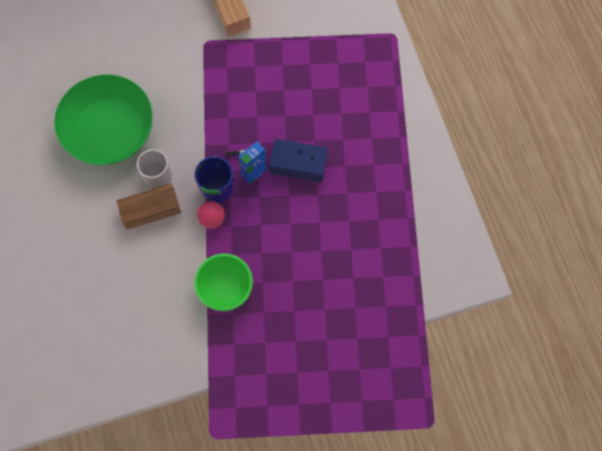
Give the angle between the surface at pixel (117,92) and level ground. around 49 degrees
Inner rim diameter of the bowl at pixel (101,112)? around 142 mm
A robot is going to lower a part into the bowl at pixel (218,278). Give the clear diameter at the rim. around 74 mm
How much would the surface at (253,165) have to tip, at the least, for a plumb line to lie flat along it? around 0 degrees
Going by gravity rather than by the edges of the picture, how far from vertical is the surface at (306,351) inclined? around 90 degrees
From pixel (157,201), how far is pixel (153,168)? around 71 mm
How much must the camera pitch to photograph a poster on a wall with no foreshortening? around 73 degrees
